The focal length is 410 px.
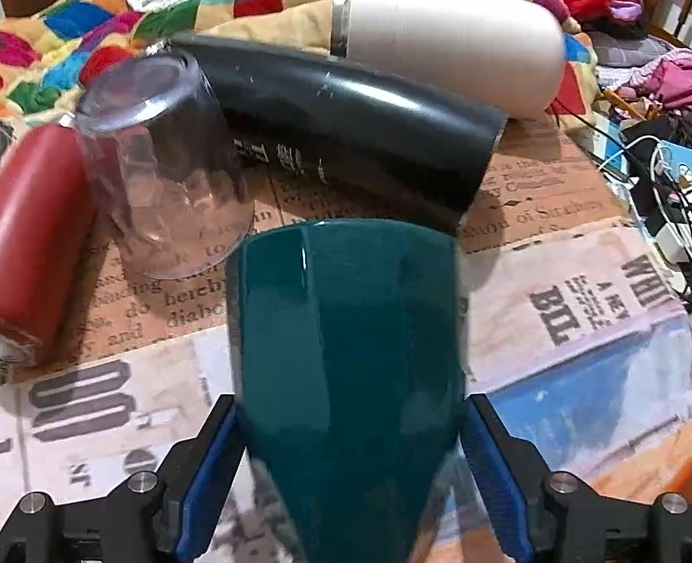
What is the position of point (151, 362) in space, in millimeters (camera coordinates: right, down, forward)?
(-83, 33, 155)

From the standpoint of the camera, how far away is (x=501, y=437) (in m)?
0.09

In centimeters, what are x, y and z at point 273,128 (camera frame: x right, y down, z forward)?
(-3.3, -6.9, 17.3)

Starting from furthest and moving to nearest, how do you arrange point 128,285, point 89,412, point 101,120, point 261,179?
1. point 261,179
2. point 128,285
3. point 89,412
4. point 101,120

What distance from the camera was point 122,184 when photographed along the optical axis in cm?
13.3

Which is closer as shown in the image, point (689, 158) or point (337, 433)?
point (337, 433)

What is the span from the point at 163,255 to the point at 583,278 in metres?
0.20

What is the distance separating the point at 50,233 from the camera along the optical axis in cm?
14.0

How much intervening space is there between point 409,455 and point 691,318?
20.5cm

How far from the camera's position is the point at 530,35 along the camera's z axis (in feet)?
0.61

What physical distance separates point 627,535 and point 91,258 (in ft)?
0.78

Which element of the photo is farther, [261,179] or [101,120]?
[261,179]

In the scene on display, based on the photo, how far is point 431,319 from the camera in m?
0.09

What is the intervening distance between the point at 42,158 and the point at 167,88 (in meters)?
0.08

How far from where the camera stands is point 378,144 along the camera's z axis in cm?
15.7

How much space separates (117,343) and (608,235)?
0.26 meters

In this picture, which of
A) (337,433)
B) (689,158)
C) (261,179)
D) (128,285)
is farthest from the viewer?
(689,158)

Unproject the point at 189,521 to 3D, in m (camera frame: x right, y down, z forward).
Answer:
(-0.031, 0.046, 0.065)

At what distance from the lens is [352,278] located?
86 mm

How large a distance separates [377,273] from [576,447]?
0.12 meters

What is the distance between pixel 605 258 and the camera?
190mm

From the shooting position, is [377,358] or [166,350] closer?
[377,358]

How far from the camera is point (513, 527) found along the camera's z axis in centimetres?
6.3
